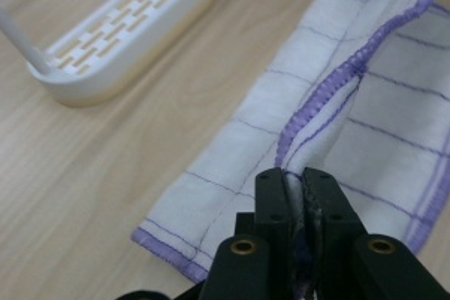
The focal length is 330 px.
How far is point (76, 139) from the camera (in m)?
0.216
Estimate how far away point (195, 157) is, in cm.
20.3
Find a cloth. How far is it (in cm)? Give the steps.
Pixel: (355, 136)
Endpoints: (255, 83), (433, 222)
Apparent size = sqrt((433 - 255)^2 + (222 - 83)^2) = 226 px
True size ≈ 14.3 cm
Depth = focal length * true size / apparent size = 330 * 14.3 / 226 = 20.9 cm
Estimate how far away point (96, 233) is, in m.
0.183
